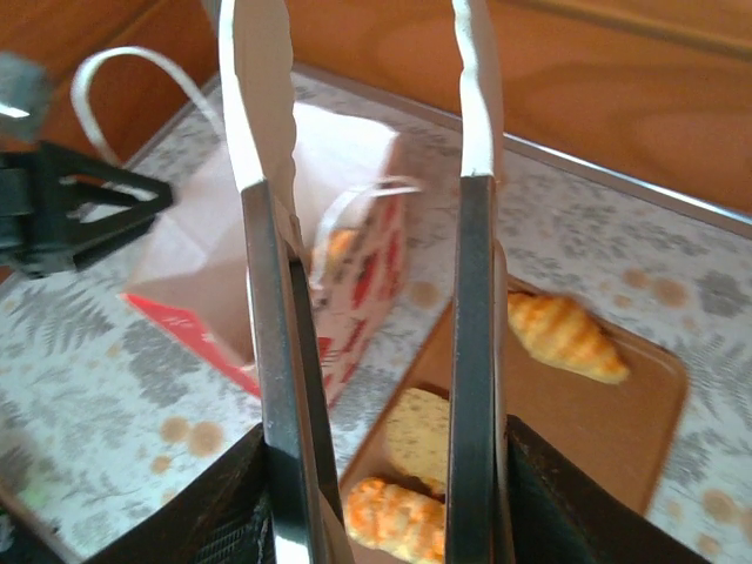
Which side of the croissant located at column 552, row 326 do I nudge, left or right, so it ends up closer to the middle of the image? right
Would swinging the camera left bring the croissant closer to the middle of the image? no
